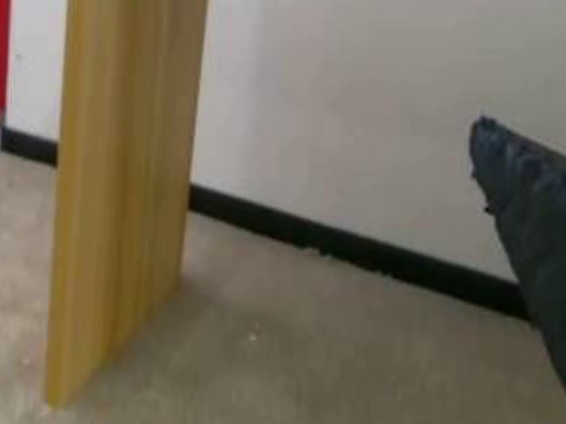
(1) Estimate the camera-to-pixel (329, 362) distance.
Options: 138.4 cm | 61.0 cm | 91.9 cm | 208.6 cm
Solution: 91.9 cm
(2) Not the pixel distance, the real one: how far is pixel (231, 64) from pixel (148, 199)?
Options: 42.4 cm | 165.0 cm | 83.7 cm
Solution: 42.4 cm
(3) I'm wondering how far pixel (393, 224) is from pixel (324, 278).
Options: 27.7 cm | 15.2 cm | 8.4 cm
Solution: 15.2 cm
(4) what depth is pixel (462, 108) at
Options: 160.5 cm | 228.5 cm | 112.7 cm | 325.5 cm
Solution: 112.7 cm
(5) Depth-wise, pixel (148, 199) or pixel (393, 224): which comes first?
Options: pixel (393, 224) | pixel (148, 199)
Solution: pixel (148, 199)
